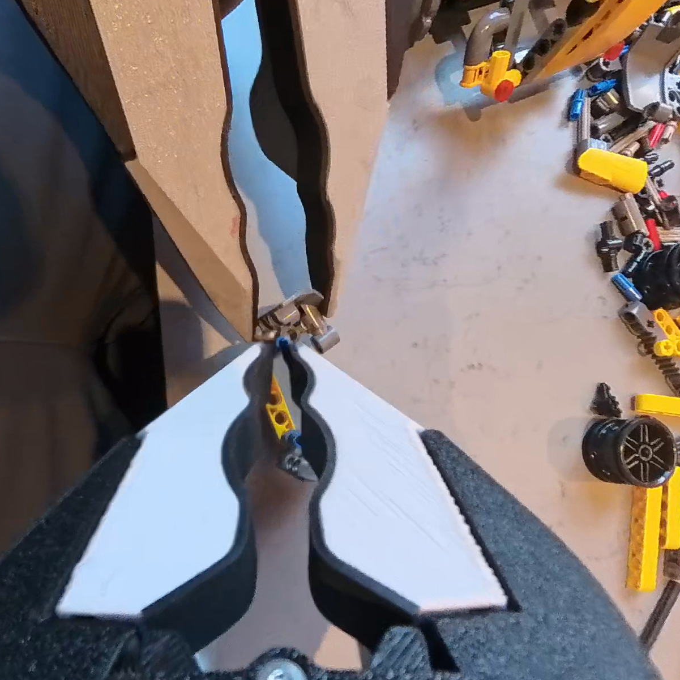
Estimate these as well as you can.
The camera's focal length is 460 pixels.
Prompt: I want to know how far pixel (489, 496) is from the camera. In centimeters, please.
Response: 8.3 centimeters.

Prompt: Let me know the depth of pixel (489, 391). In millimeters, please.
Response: 216 millimeters.

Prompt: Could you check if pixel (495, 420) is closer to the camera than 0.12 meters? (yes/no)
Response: No.

